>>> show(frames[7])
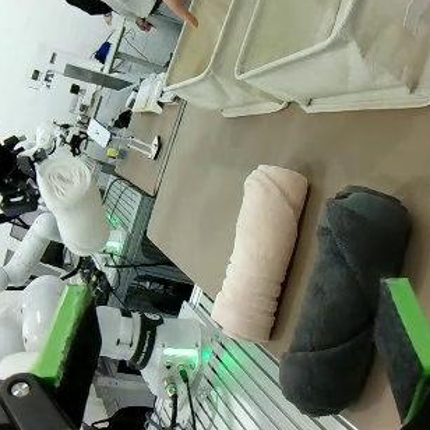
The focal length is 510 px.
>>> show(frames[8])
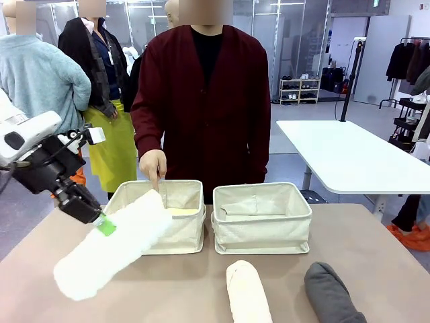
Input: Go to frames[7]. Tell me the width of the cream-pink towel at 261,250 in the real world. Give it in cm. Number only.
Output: 7.1
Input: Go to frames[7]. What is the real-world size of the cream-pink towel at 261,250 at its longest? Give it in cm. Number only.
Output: 21.4
